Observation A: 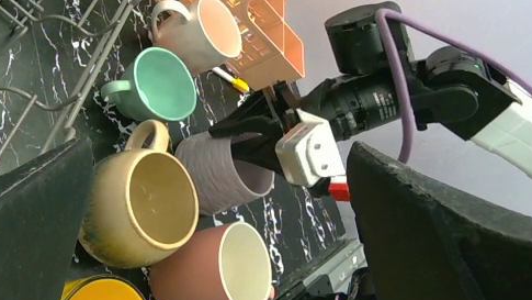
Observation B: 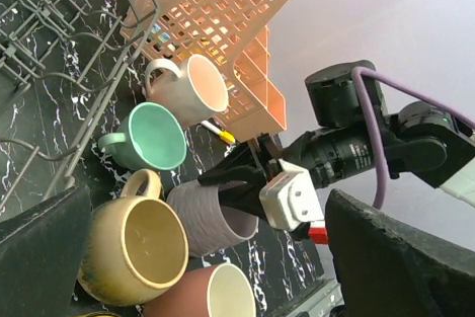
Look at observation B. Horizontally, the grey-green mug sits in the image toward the left.
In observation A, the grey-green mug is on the left.
